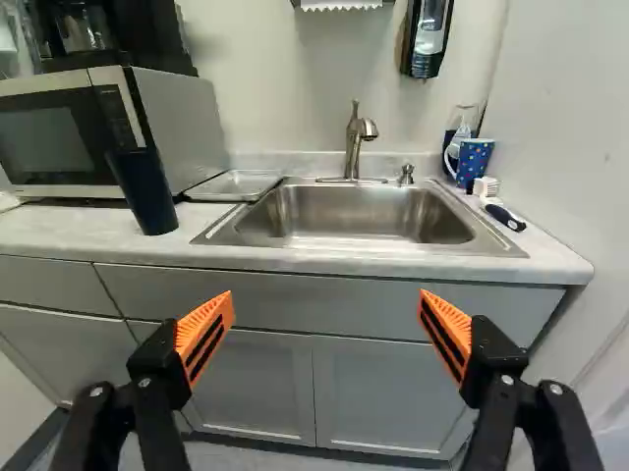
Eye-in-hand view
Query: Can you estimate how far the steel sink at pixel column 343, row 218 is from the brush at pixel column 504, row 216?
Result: 44.6 centimeters
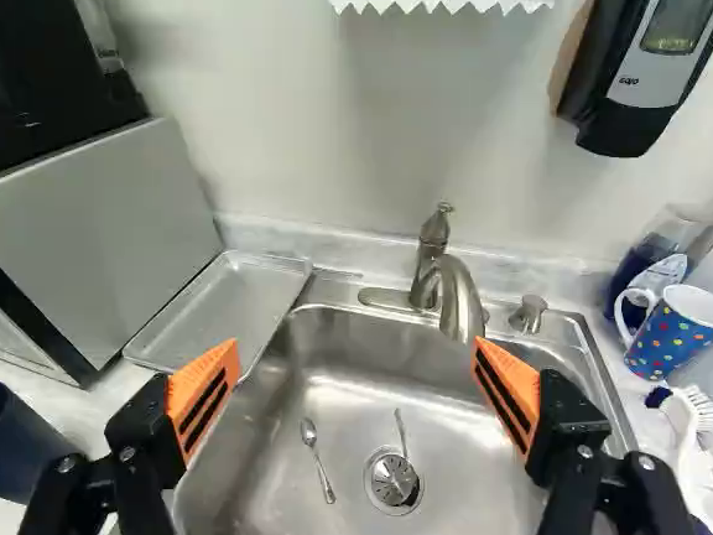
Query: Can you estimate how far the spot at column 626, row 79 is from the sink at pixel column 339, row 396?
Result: 65.4 centimeters
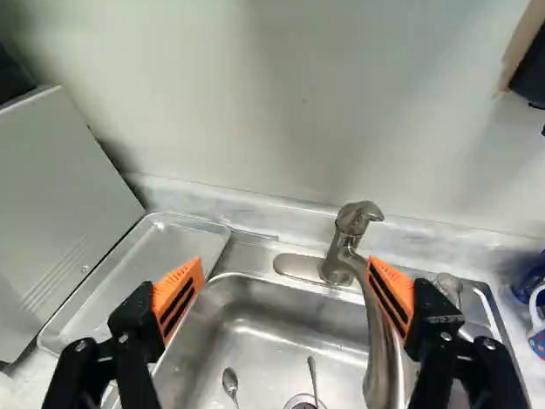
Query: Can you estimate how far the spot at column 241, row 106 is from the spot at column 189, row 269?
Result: 26.7 centimeters
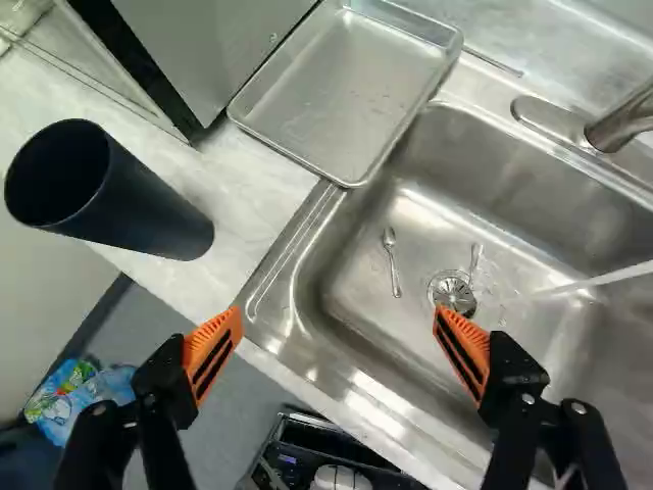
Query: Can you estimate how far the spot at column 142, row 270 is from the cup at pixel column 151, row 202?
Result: 16.3 centimeters
